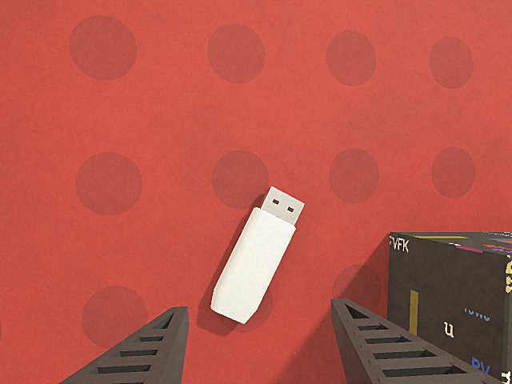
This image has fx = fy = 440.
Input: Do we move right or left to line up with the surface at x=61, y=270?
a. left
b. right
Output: a.
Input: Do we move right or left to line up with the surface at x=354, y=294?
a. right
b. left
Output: a.
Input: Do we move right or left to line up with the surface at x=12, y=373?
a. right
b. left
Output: b.
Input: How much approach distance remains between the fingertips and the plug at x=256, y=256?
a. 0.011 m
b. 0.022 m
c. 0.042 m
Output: c.
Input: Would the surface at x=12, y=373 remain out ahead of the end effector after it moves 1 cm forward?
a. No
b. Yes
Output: b.
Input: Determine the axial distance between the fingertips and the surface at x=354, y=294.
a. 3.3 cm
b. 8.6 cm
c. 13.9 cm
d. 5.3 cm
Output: d.
